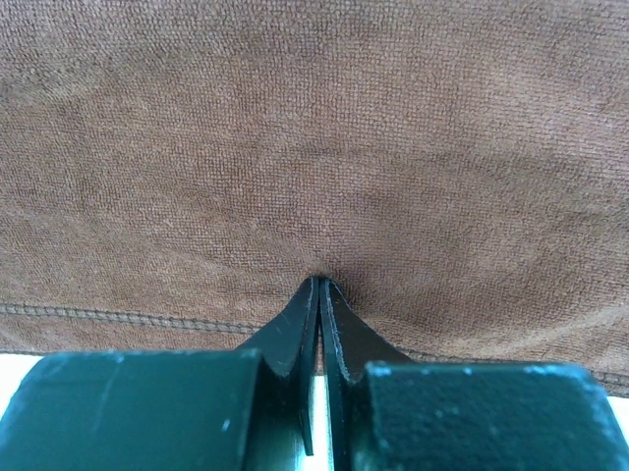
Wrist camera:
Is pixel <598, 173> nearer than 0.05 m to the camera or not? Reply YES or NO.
NO.
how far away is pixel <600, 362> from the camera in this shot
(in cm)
Approximately 14.3 cm.
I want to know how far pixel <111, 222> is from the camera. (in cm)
Approximately 14.1 cm.
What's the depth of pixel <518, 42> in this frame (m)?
Approximately 0.097 m.
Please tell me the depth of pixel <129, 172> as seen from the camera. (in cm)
Approximately 13.0 cm.
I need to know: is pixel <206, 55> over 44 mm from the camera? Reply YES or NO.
YES.
